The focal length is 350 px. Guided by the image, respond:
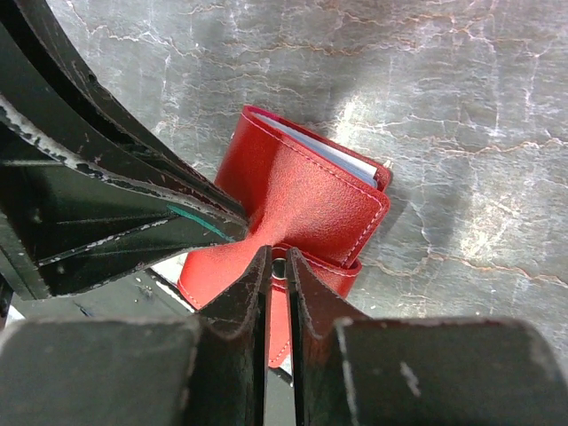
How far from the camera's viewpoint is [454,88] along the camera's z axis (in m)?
0.134

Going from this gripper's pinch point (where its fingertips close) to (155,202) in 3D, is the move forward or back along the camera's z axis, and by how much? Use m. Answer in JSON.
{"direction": "back", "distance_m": 0.025}

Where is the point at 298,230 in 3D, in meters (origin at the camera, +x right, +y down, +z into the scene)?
(0.007, 0.007, 0.152)

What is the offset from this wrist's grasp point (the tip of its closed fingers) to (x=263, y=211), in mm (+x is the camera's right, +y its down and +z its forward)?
(-7, -19, 9)

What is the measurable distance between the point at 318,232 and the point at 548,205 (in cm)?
8.7

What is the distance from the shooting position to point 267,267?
121mm

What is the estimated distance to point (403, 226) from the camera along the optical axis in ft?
0.498

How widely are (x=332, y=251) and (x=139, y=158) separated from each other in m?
0.084

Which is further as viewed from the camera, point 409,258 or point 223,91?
point 223,91

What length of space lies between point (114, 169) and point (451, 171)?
124mm

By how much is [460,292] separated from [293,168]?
0.088 metres

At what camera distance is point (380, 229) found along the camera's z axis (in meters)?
0.156

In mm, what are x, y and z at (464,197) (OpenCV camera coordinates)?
(73, -7, 139)

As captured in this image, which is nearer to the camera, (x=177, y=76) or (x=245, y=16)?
(x=245, y=16)

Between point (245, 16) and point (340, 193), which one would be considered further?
point (245, 16)

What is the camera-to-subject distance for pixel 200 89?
0.182 m

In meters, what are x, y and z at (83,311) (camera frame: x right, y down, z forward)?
(-0.144, 0.070, 0.251)

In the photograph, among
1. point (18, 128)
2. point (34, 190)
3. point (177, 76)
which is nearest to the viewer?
point (18, 128)

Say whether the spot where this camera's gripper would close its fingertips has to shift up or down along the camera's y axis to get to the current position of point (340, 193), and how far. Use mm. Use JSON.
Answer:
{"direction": "up", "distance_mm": 26}

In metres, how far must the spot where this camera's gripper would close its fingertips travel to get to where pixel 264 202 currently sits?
0.025

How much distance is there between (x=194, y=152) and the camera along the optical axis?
0.190 meters

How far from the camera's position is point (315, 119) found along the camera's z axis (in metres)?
0.159

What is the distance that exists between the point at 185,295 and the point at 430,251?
0.129 m

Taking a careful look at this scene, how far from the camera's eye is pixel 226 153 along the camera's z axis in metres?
0.167

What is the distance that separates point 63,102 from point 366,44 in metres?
0.115

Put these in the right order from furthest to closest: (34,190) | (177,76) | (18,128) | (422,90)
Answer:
(177,76) > (422,90) > (34,190) > (18,128)

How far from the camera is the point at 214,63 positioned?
6.90 inches
